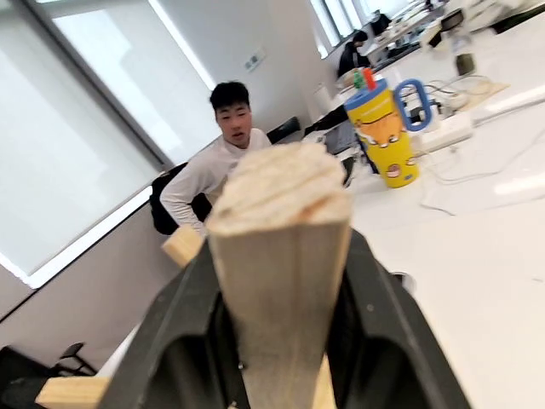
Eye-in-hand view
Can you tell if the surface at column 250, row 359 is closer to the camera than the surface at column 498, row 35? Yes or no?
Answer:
Yes.
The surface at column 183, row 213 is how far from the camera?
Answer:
117.5 cm.
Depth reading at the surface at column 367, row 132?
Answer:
49.8 cm.
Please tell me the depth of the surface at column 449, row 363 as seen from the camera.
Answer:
5.0 cm.
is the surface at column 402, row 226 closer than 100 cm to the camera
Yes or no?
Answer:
Yes.
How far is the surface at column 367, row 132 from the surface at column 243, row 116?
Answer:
64.8 cm.
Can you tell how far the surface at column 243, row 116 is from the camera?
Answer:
102.0 cm.
